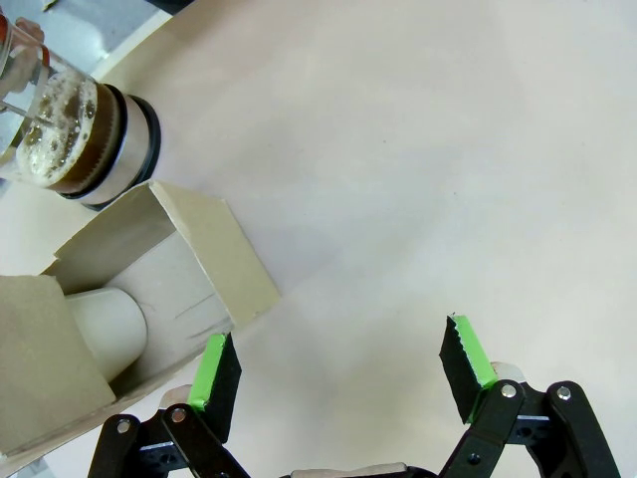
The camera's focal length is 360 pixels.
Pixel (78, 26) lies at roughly 1.425 metres from the camera.
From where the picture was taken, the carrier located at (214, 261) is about 0.175 metres away.
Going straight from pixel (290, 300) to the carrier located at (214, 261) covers 0.078 metres.
